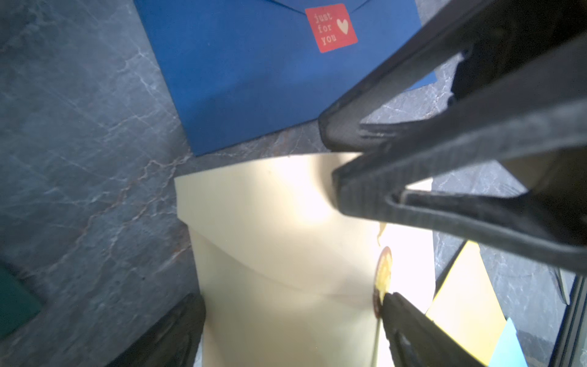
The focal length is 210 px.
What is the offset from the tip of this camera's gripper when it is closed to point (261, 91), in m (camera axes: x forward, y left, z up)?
(0.019, 0.017, 0.099)

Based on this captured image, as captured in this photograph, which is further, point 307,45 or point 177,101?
point 307,45

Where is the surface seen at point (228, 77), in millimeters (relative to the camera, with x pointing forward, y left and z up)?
(107, 33, 52)

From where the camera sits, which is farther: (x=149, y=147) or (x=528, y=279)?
(x=528, y=279)

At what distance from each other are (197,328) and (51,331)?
0.163 ft

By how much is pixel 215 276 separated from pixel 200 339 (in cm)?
3.3

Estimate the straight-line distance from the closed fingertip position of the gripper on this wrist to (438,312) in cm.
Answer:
15.5

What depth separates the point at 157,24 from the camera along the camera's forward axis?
0.09 metres

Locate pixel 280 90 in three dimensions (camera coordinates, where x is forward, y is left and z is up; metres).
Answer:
(0.119, 0.006, 0.051)

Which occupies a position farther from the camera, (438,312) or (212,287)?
(438,312)

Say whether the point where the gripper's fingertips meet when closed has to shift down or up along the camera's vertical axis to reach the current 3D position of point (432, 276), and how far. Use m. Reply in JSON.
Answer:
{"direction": "down", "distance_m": 0.020}

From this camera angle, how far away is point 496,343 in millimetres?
211

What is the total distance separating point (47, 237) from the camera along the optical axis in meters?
0.08

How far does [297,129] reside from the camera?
0.405 ft

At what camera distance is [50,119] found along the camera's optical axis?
0.08m

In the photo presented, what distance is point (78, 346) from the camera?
77 mm

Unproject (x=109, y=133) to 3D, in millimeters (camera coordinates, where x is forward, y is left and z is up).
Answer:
(85, 75, 20)

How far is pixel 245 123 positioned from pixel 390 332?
4.45 inches

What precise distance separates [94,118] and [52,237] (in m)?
0.04

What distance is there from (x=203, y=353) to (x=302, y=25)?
6.95 inches

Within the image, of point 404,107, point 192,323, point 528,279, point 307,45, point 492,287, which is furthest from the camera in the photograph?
point 528,279

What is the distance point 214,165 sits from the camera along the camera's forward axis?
0.10m

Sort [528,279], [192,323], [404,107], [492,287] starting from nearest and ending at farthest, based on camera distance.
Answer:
[192,323], [404,107], [492,287], [528,279]

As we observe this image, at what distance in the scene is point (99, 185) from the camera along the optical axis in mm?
83

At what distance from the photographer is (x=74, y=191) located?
80 millimetres

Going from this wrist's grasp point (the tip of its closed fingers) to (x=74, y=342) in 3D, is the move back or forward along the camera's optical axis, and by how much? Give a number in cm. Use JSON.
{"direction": "back", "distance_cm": 1.8}

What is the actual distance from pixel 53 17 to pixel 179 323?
0.12 metres
